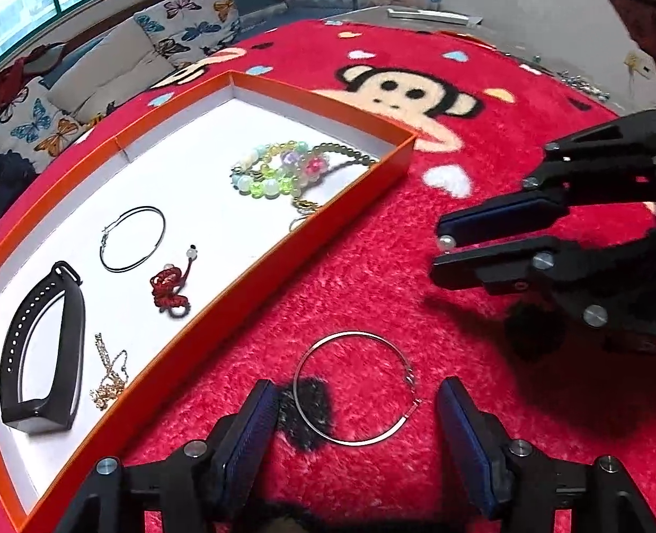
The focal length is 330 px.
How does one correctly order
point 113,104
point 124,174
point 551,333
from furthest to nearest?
point 113,104 → point 124,174 → point 551,333

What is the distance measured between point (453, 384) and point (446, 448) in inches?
1.10

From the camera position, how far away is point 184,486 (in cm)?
5.8

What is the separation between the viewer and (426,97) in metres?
0.254

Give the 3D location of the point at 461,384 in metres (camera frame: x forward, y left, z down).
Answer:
(0.103, -0.047, 0.042)

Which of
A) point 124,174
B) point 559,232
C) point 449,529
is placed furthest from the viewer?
point 124,174

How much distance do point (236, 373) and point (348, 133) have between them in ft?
0.545

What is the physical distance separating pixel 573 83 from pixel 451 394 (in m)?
0.499

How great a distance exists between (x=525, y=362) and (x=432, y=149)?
156 millimetres

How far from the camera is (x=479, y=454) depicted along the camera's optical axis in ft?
0.220

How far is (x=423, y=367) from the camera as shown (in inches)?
5.00

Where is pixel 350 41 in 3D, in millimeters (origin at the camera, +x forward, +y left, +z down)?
(352, -22, -297)

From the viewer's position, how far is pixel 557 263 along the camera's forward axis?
0.293 ft

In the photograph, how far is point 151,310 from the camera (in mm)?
147

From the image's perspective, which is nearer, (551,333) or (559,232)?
(551,333)

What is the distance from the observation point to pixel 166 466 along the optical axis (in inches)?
2.53

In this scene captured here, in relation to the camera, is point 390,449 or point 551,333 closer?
point 390,449

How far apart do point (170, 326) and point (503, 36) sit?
700 mm

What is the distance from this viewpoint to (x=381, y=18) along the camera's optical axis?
0.470m

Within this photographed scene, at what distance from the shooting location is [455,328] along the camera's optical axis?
0.447ft

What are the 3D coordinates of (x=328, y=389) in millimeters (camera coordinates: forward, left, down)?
(125, 0, 49)

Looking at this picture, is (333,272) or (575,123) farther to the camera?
(575,123)

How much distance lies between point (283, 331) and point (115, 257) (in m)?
0.120
